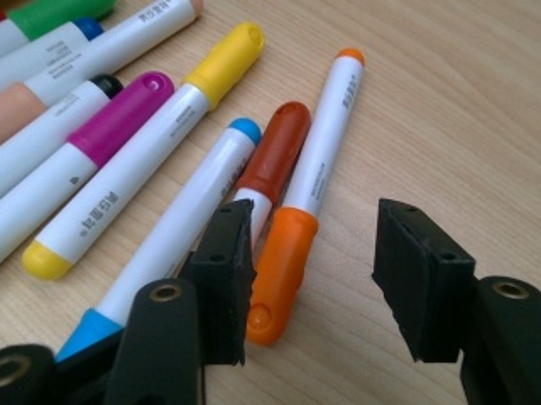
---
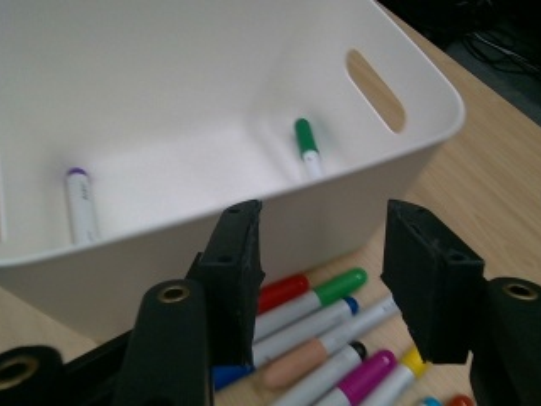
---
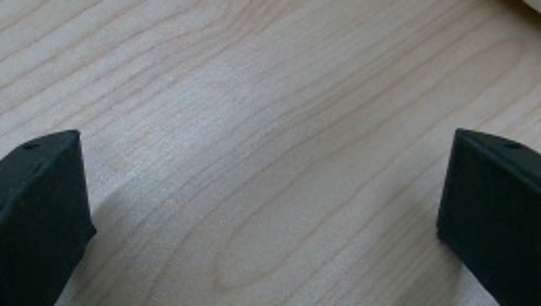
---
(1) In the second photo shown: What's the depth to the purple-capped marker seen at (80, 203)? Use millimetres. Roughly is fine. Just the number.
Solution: 289
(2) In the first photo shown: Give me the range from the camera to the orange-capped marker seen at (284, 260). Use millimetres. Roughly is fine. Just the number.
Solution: 126
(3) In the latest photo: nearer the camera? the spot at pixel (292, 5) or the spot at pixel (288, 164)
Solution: spot at pixel (288, 164)
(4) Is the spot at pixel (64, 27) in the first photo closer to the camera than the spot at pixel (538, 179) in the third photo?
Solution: No
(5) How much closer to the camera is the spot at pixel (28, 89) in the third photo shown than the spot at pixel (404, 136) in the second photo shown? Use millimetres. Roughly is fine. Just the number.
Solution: 138
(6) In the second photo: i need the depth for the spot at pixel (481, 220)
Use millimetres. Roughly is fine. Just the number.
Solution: 341
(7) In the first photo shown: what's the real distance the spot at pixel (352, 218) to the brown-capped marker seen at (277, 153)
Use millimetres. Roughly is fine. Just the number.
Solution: 41
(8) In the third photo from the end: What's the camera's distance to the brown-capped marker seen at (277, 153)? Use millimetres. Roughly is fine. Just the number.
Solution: 142
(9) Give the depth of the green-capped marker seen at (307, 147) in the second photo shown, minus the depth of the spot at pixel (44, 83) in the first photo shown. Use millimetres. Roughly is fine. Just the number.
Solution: 198
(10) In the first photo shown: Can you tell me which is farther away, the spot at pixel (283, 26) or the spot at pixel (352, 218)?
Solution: spot at pixel (283, 26)
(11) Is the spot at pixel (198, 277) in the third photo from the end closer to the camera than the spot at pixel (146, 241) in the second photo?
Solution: Yes
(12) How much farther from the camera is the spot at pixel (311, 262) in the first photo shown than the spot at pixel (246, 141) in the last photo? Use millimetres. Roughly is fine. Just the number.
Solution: 28
